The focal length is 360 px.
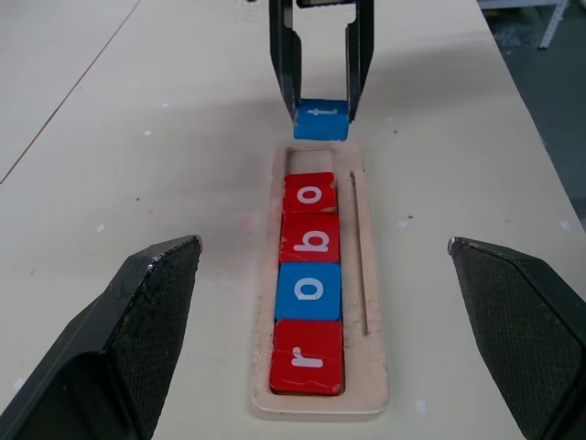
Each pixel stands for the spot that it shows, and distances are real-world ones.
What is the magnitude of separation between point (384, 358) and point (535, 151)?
17.0cm

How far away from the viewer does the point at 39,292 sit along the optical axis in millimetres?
192

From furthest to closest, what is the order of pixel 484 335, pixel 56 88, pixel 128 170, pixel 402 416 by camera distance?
1. pixel 56 88
2. pixel 128 170
3. pixel 402 416
4. pixel 484 335

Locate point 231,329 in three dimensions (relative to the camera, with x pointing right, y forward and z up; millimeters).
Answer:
(-29, 170, -51)

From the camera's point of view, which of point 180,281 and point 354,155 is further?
point 354,155

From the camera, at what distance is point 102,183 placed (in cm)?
24.1

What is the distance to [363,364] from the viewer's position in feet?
0.501

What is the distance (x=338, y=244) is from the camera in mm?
184

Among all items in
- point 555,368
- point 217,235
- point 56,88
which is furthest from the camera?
point 56,88

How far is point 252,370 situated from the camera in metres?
0.157

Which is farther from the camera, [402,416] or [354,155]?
[354,155]

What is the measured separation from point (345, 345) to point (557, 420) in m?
0.100

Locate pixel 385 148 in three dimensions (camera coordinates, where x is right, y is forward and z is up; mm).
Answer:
(61, 238, 49)

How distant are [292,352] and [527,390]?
97 mm

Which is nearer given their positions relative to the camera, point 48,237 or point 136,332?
point 136,332

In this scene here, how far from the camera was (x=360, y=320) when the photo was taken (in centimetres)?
16.4

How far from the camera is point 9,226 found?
0.225m

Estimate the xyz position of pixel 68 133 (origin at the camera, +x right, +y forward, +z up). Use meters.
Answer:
(-0.177, 0.282, 0.070)

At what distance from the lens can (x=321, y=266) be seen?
176mm

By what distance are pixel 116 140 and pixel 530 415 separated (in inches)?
11.23

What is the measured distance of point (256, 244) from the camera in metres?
0.200

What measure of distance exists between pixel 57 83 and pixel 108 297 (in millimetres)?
353

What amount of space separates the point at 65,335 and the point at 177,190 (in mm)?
179
